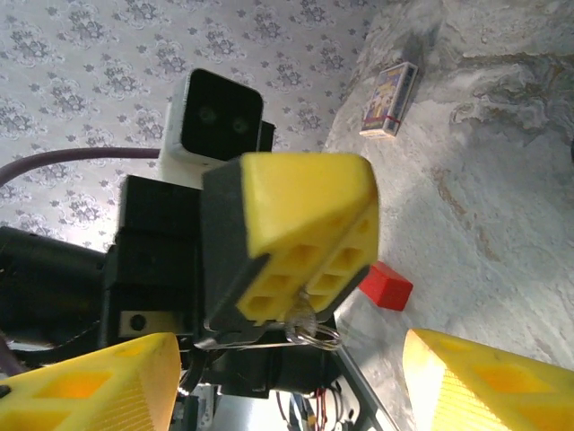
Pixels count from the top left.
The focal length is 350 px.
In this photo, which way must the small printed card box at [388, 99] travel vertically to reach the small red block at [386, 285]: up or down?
down

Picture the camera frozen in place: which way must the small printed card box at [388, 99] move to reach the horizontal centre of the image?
left

